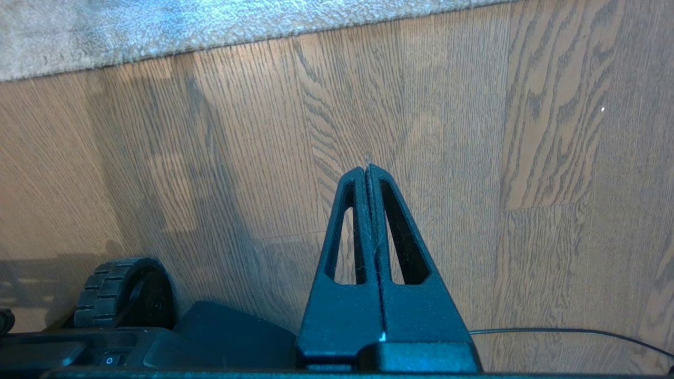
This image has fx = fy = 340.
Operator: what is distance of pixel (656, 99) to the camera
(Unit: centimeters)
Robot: 41.8 centimeters, roughly.
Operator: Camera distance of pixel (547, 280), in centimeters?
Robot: Estimated at 52.8 centimeters.
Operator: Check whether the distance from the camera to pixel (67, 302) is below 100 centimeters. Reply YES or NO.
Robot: YES
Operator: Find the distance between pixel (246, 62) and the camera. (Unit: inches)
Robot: That's 16.2 inches.
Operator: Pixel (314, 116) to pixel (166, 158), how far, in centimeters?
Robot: 21.5 centimeters or so.
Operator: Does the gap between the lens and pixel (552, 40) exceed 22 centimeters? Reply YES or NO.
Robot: YES
